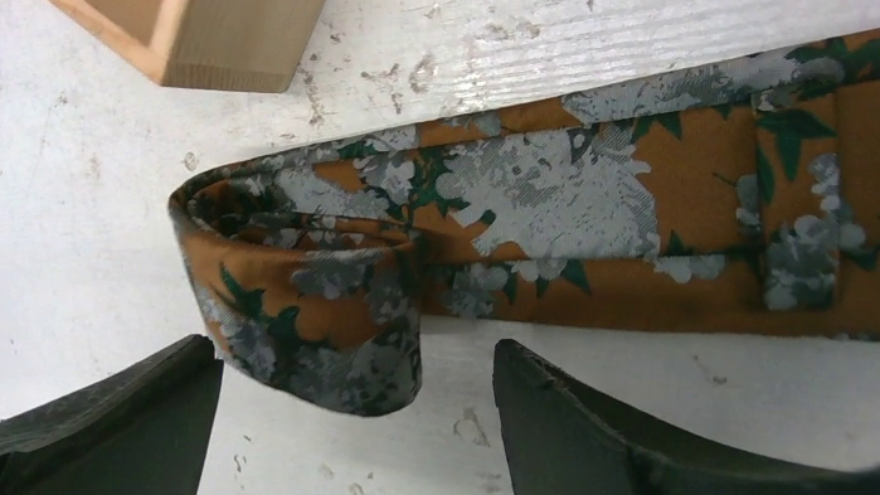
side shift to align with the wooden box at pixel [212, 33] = 0.036 meters left
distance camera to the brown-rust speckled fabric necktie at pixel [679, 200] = 0.122 meters
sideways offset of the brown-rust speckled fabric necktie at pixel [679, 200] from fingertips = 0.075 meters right
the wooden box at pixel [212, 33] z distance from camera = 0.139 meters
